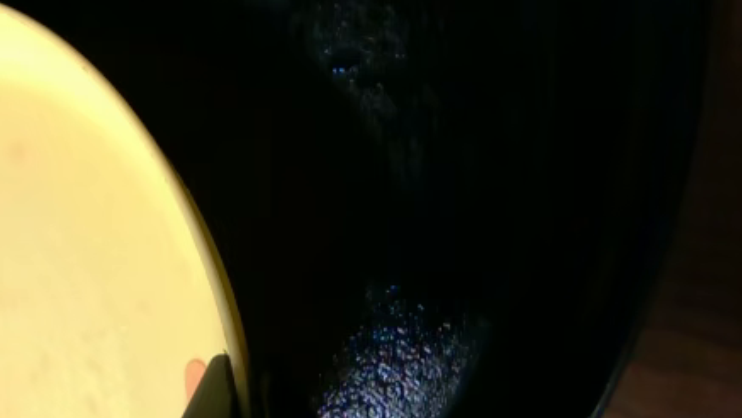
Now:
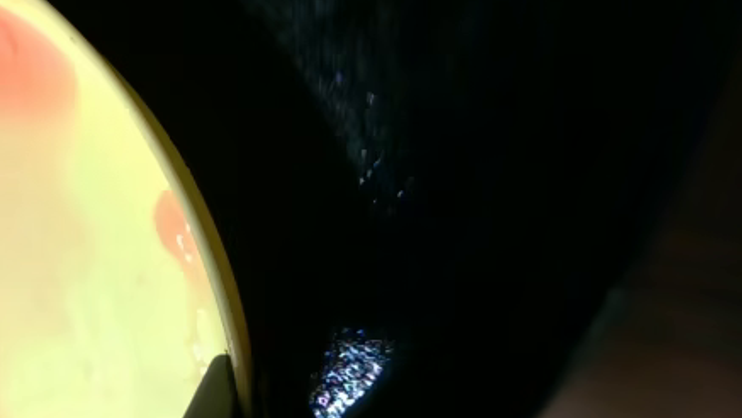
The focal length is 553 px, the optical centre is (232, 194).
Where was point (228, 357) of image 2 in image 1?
on the gripper
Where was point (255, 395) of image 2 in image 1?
on the gripper
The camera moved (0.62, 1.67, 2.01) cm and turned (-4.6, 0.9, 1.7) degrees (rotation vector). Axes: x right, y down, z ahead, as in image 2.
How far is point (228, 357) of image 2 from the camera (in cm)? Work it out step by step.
In image 1: it moves with the camera, so can't triangulate
Depth: about 8.9 cm
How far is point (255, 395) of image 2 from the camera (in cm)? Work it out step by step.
In image 1: it moves with the camera, so can't triangulate
Depth: about 8.2 cm
